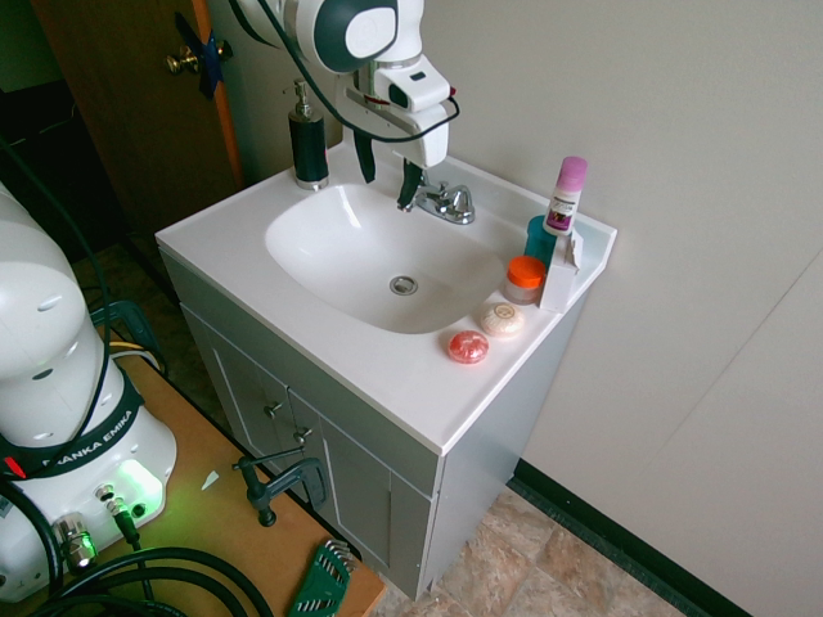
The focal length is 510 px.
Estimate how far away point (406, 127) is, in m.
0.64
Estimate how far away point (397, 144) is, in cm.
66.8
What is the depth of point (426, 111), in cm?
60.7
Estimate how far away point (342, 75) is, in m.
0.68
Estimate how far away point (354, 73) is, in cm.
62.3
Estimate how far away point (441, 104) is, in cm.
62.0
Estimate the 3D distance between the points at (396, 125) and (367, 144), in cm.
10.3
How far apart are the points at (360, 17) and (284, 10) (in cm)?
7.8
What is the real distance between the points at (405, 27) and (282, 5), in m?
0.14
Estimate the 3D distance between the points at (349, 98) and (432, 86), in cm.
15.1
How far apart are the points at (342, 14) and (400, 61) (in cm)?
12.0
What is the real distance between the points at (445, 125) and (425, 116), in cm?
3.4
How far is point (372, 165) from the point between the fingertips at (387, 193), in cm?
4.9
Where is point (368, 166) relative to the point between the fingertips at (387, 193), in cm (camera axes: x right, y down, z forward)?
-2.9, -4.0, -0.4
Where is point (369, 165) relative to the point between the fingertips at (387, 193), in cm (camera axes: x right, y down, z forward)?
-2.7, -4.2, -0.4
